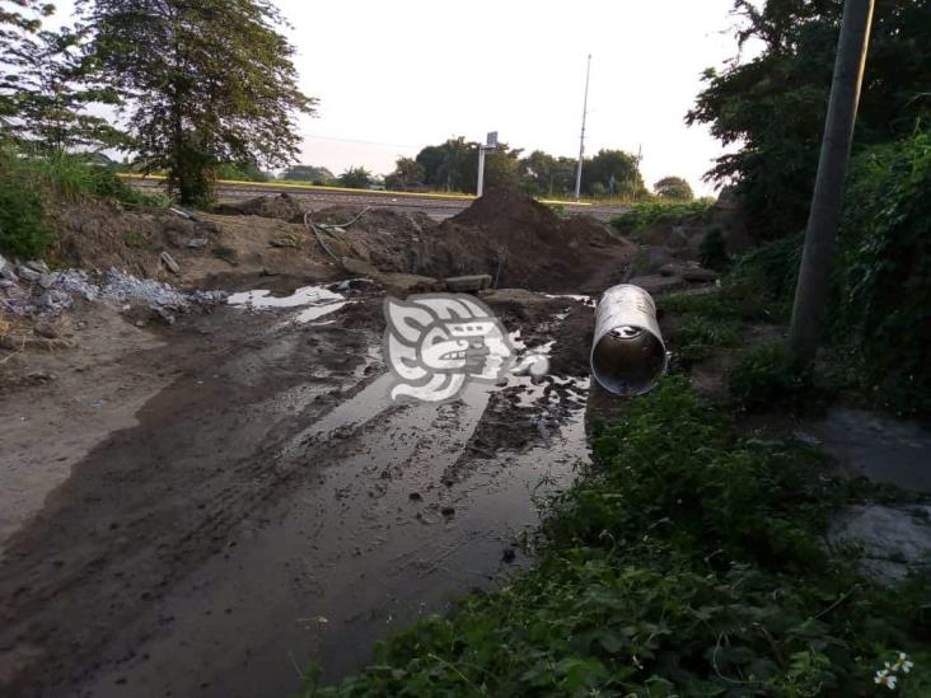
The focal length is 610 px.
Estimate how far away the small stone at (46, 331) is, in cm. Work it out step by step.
Edges: (33, 328), (59, 334)
Real span ≈ 31.3 cm
Span in pixels = √((59 - 33)² + (334 - 328)²) = 27 px
Depth = focal length · real span / span in pixels = 610 · 31.3 / 27 = 707.1 cm
